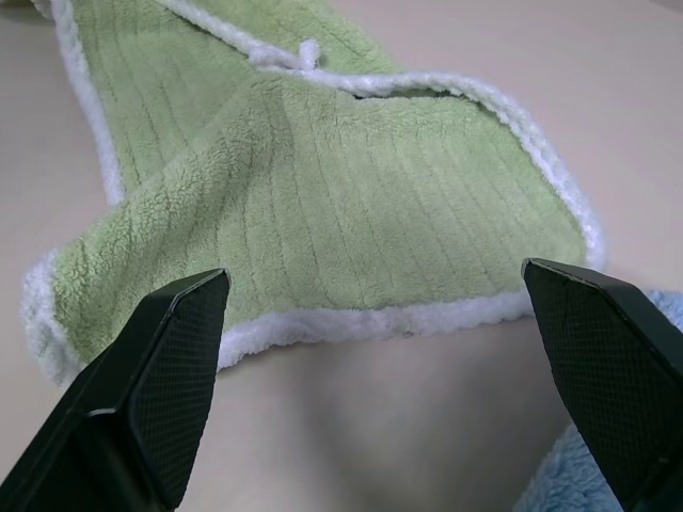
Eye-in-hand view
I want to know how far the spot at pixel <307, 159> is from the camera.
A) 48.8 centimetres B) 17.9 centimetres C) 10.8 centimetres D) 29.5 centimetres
B
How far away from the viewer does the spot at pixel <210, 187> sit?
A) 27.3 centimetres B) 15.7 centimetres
B
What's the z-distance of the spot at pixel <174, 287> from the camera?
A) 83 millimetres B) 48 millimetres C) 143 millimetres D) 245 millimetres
A
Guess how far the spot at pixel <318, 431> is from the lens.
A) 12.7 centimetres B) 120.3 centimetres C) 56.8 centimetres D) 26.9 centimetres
A
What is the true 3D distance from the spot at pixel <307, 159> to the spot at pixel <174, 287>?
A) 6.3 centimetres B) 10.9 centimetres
B
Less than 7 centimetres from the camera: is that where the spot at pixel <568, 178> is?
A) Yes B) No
B
